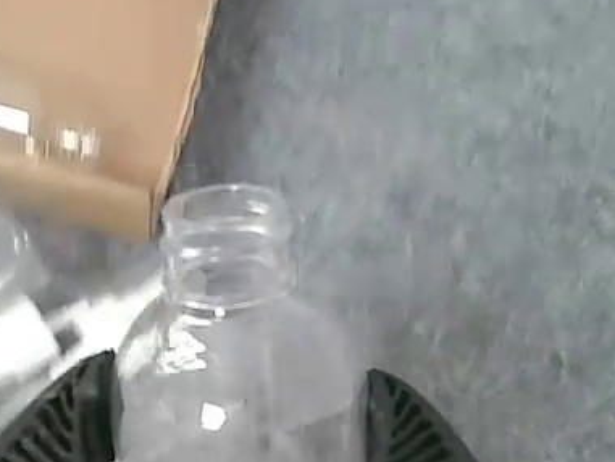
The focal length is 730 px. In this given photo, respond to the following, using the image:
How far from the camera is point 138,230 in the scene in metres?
0.278

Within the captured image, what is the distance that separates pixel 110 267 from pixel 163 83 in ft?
0.278

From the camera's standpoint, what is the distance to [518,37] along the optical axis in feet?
1.134

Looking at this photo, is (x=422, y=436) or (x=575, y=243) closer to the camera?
(x=422, y=436)

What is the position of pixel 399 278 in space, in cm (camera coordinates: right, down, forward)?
(3.9, 2.0, 30.9)

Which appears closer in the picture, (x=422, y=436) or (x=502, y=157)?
(x=422, y=436)

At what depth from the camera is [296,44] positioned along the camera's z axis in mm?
328

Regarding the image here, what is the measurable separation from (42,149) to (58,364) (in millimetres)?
89

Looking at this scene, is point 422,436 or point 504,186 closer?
point 422,436

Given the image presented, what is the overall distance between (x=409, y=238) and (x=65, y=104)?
15.6cm

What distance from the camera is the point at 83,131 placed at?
30.1 cm

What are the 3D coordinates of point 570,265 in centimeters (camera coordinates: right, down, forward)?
(11.3, 1.5, 32.2)

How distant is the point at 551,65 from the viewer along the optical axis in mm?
345

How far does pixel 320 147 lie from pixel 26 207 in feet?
0.408

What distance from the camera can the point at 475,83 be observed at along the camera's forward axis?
0.336 metres

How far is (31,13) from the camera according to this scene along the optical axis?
1.026ft

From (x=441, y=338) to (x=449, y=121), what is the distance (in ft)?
0.316

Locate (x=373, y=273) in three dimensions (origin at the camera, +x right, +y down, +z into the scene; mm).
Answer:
(28, 18, 307)

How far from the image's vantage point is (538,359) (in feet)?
1.012

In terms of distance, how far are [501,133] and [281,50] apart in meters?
0.104

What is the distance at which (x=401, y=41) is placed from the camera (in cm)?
33.6
